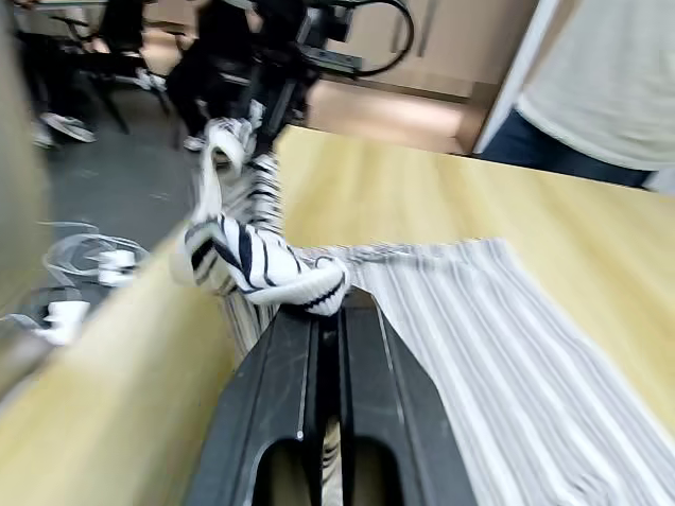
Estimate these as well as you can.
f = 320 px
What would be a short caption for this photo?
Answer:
Robot gripper handling striped fabric
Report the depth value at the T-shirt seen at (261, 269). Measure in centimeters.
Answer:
7.2
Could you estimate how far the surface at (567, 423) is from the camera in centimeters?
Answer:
21.7
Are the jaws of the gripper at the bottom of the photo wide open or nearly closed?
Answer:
Nearly closed
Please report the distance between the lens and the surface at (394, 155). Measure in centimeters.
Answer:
61.3
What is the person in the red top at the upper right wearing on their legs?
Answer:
The top is white or light grey, not red, and they are wearing dark blue trousers.
